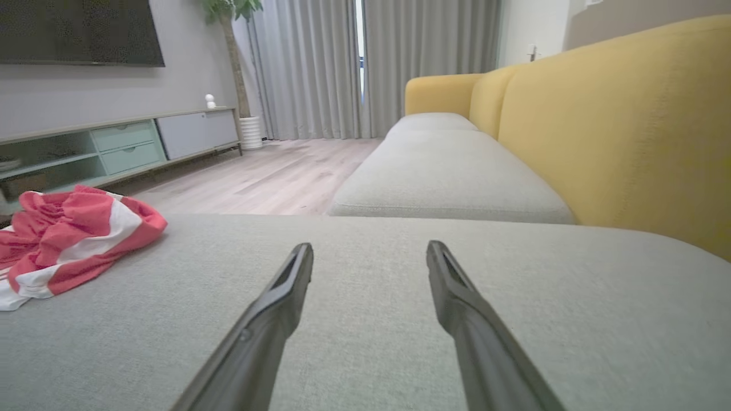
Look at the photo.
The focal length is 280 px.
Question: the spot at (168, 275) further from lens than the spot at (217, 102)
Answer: No

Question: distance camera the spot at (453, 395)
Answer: The depth of the spot at (453, 395) is 0.19m.

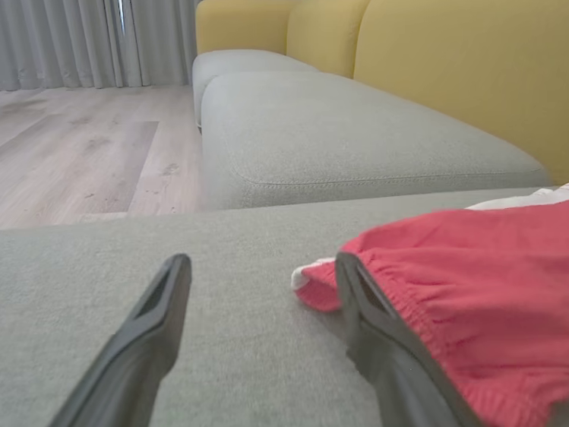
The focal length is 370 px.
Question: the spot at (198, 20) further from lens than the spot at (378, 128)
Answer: Yes

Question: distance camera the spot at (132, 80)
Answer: The depth of the spot at (132, 80) is 3.28m.

